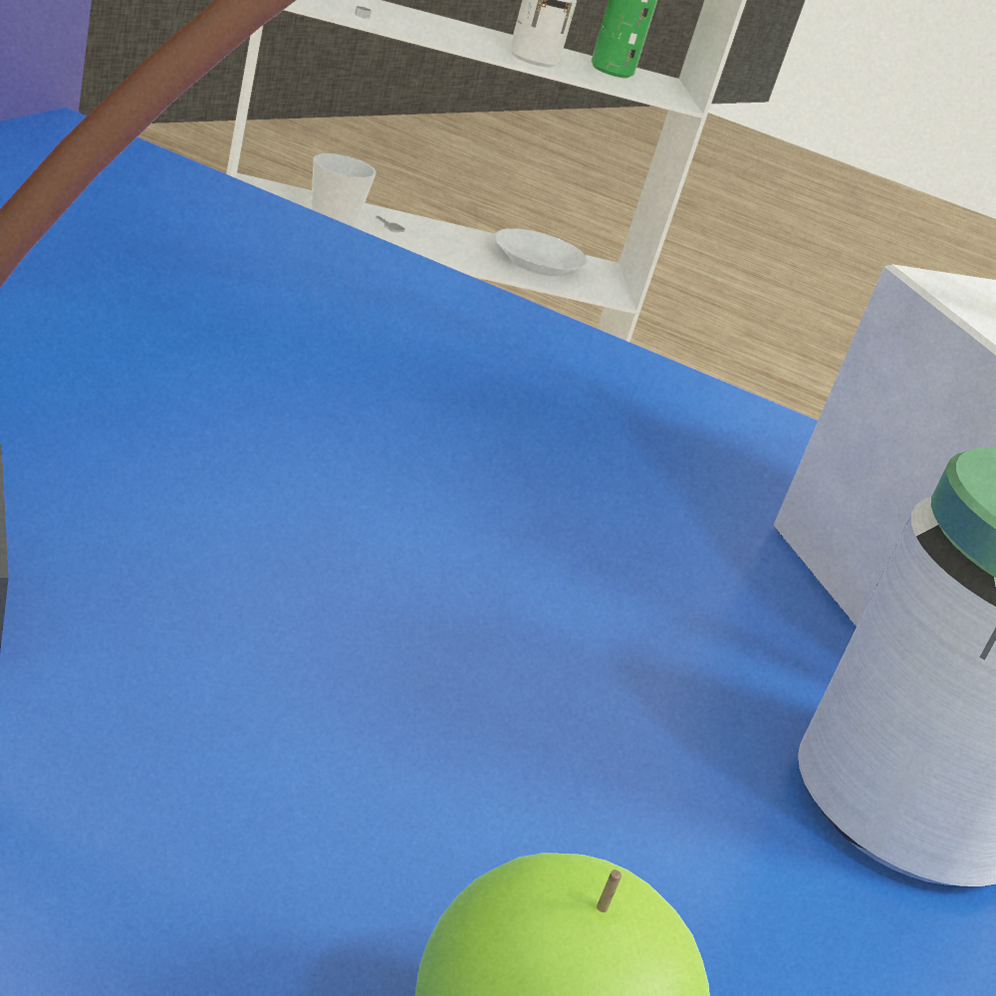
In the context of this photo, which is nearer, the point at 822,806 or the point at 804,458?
the point at 822,806

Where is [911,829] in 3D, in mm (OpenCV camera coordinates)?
(122, 98, 413)

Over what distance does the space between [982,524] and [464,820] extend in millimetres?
166

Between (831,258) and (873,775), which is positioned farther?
(831,258)

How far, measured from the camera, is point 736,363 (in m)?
2.86

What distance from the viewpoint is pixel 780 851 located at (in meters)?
0.42

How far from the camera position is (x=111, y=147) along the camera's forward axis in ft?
1.24

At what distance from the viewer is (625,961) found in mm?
287

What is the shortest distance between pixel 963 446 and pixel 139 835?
1.016 feet

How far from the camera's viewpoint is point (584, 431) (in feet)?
2.08

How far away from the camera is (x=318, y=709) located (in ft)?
1.38

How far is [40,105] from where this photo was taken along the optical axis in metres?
0.80

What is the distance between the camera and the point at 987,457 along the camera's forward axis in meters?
0.41

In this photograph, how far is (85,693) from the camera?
15.71 inches

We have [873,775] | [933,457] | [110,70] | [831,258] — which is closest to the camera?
[873,775]

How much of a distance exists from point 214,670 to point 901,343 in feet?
0.93

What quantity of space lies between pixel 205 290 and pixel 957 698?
40.6 centimetres

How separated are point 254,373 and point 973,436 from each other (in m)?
0.29

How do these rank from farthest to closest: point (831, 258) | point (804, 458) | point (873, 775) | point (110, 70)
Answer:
1. point (831, 258)
2. point (110, 70)
3. point (804, 458)
4. point (873, 775)

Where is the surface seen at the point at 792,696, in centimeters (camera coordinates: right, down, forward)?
(10.4, 7.0, 49.4)

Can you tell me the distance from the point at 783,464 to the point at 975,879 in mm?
274

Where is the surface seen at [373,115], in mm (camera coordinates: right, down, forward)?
(-329, -1015, 3699)
